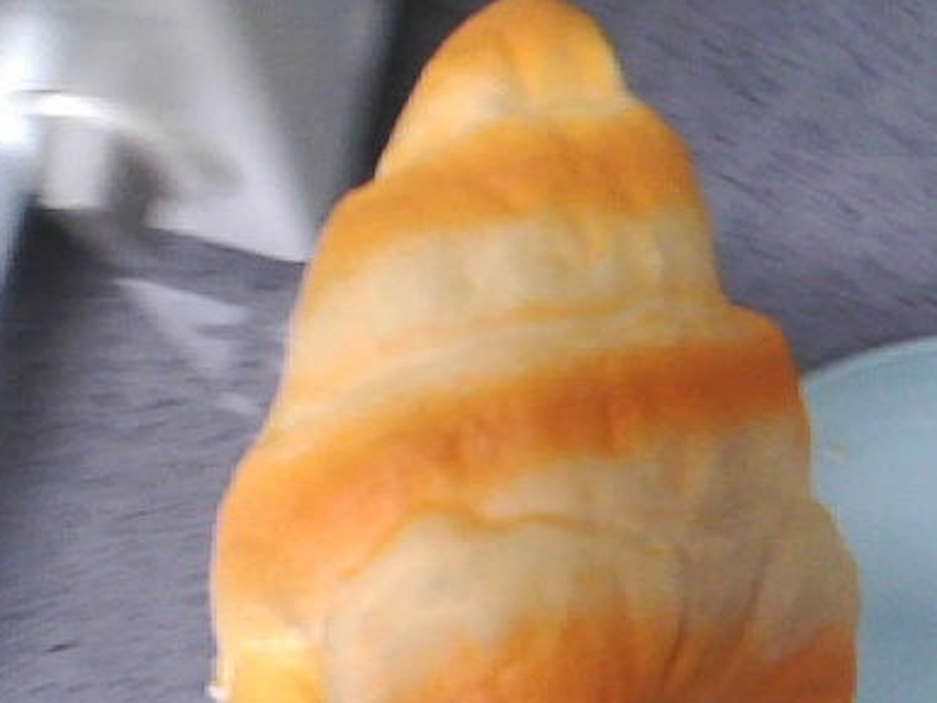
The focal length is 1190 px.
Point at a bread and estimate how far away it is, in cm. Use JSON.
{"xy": [529, 477], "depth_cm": 10.1}
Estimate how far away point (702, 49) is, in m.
0.327
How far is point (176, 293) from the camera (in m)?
0.304
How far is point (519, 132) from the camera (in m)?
0.117
